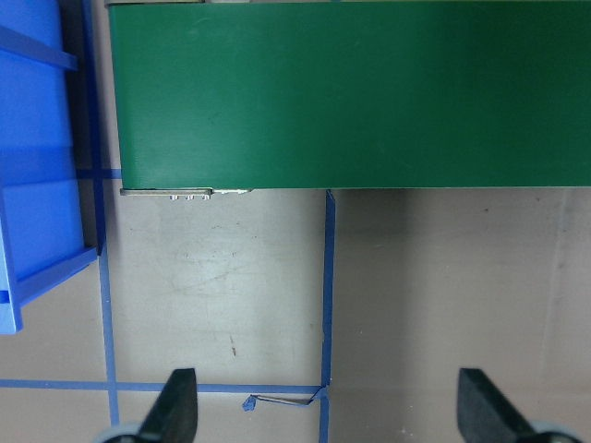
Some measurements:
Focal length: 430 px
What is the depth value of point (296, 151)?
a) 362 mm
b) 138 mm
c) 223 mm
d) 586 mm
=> a) 362 mm
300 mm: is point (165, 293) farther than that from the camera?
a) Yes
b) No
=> a) Yes
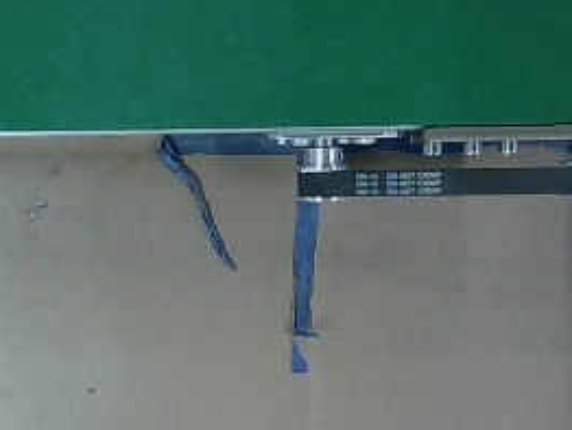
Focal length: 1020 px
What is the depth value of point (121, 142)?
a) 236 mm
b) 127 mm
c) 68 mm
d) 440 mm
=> d) 440 mm
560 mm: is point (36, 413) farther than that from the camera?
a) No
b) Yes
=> a) No
